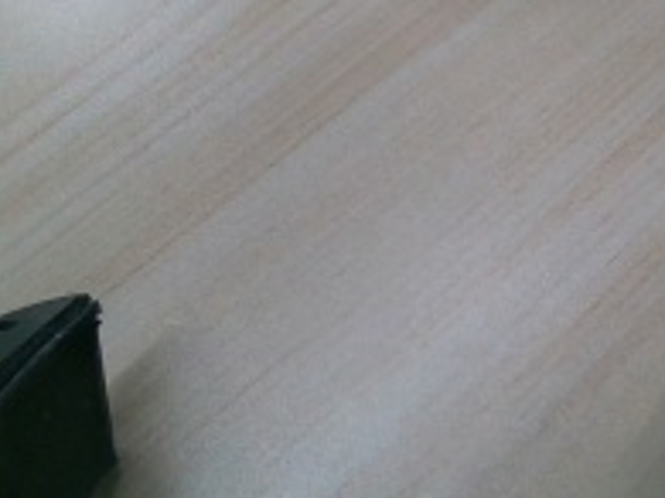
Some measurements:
**how far past pixel (339, 414) is pixel (533, 56), depth-wise
Measure in centimeters. Round it.**
roughly 3 centimeters

**What's the spatial distance between pixel (298, 230) and pixel (533, 56) in centimeters? Round it.**
roughly 5 centimeters

**In this image, which is closer: pixel (298, 230) or pixel (80, 5)?**
pixel (298, 230)

**camera to pixel (414, 250) distance pls
Measure in centimeters. Round it.**
roughly 11 centimeters

**Please determine whether pixel (414, 455) is closer to the camera than pixel (414, 59).**
yep

